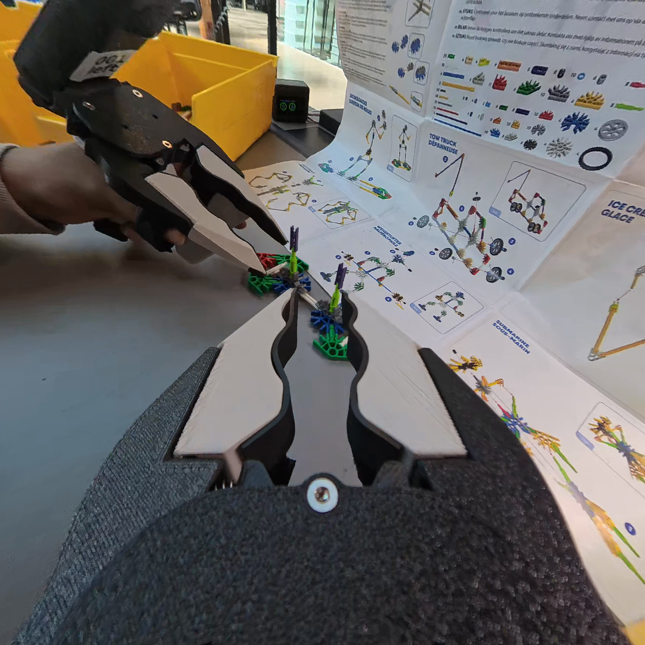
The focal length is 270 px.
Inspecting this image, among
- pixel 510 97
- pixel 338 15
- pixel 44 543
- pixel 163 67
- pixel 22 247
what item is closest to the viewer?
pixel 44 543

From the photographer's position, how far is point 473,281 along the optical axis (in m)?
0.309

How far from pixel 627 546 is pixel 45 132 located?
67.1cm

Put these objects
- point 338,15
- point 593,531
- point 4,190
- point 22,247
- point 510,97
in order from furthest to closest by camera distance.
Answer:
point 338,15 > point 22,247 > point 510,97 > point 4,190 > point 593,531

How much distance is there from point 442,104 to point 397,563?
14.73 inches

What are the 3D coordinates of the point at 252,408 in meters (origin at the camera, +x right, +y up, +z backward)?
(-0.019, -0.023, -0.074)

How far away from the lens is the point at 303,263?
288mm

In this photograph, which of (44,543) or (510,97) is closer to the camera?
(44,543)

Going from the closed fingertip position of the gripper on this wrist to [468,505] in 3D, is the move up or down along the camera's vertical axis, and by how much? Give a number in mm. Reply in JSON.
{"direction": "down", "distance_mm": 51}

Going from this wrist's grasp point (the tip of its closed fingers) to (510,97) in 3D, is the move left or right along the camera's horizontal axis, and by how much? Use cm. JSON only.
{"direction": "right", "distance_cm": 16.5}

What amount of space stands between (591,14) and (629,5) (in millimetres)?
19

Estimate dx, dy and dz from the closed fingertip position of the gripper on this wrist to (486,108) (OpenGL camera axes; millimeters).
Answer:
(153, 186, -100)

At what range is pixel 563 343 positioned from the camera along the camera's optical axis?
257 mm

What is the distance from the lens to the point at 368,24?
314 mm

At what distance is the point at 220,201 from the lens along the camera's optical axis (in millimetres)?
246

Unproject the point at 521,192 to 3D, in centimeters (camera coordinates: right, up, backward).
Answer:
(19.2, 12.5, -26.1)

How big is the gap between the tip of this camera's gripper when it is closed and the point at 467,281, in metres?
0.232

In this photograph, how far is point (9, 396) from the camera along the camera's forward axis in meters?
0.178

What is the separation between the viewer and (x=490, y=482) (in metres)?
0.058

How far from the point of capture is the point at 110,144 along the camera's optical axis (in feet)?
0.564

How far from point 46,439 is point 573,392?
39.6cm

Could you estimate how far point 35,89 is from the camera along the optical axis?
170 millimetres

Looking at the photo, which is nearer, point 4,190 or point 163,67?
point 4,190

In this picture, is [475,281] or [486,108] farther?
[475,281]

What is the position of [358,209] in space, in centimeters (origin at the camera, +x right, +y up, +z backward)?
(5.0, 15.9, -37.8)

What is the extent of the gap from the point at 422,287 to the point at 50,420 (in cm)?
32.7

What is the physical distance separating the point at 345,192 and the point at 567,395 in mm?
352
